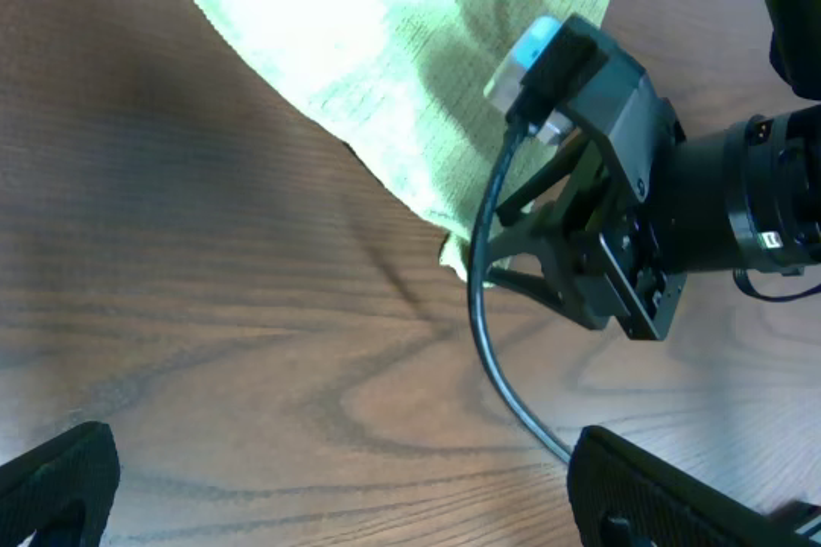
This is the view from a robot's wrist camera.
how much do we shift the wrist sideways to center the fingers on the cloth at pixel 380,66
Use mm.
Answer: right by 24
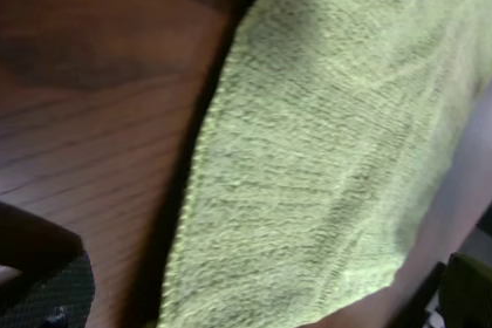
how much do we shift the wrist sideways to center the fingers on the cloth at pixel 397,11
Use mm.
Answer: right by 57
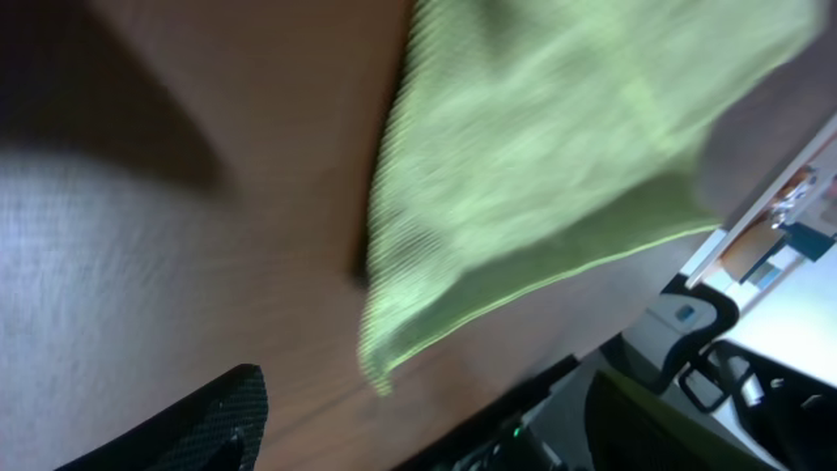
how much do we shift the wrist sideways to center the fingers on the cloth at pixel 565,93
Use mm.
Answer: right by 57
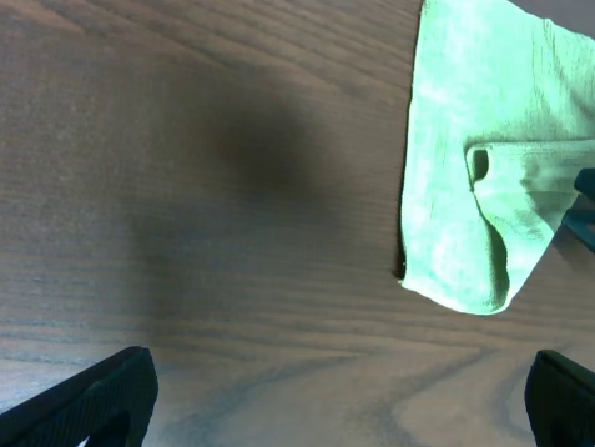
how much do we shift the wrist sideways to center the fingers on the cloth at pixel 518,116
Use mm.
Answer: right by 158
